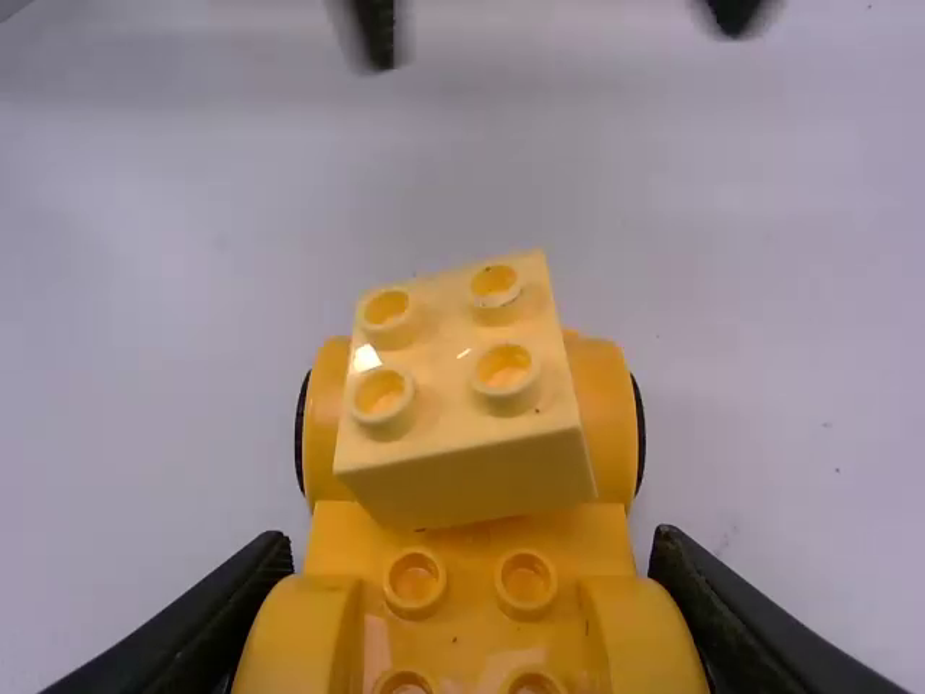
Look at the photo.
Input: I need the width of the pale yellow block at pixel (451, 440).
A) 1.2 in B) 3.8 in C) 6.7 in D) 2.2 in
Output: A
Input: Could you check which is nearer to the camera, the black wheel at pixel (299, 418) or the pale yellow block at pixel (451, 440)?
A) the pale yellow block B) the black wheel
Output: A
